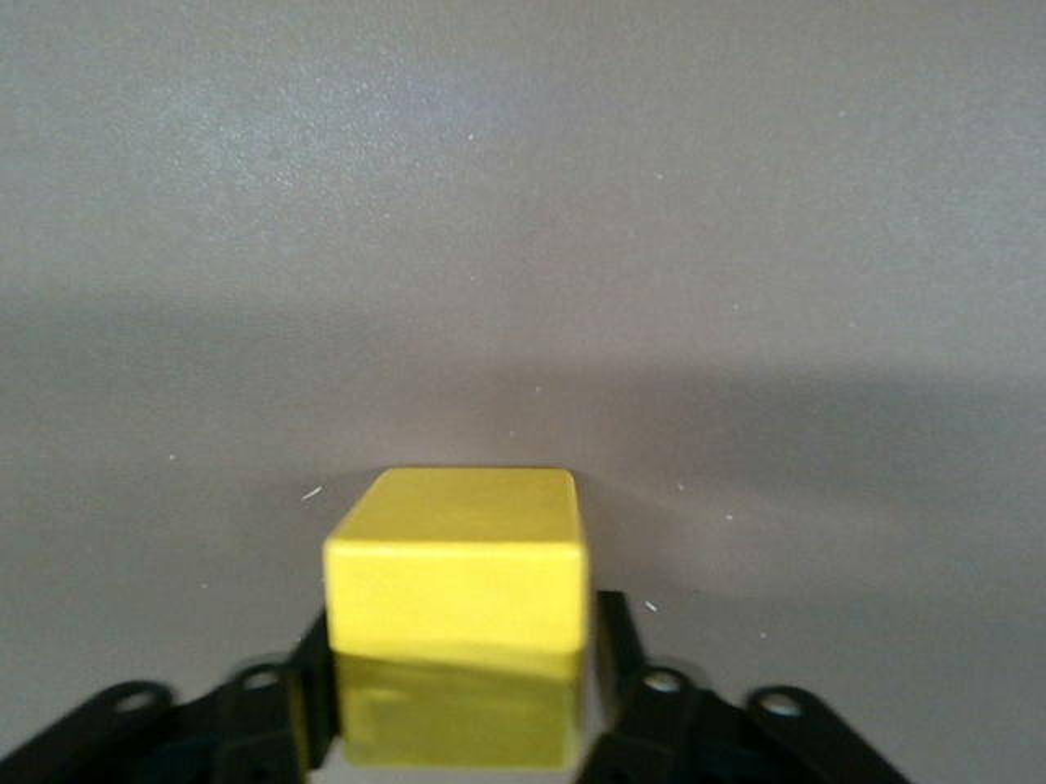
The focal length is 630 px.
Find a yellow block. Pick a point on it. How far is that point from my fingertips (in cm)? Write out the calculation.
Where the fingertips would meet: pixel (485, 624), depth ≈ 16.4 cm
Yellow block: pixel (455, 567), depth ≈ 12.1 cm
Forward = object depth - fingertip depth = 12.1 - 16.4 = -4.3 cm
Right of the fingertips ≈ -0.3 cm
Down from the fingertips ≈ -2.7 cm
Total distance = sqrt(forward^2 + right^2 + down^2) = sqrt((-4.3)^2 + (-0.3)^2 + (-2.7)^2) = 5.1 cm
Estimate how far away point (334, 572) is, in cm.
12.2
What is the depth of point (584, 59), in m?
0.144
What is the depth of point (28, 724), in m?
0.188
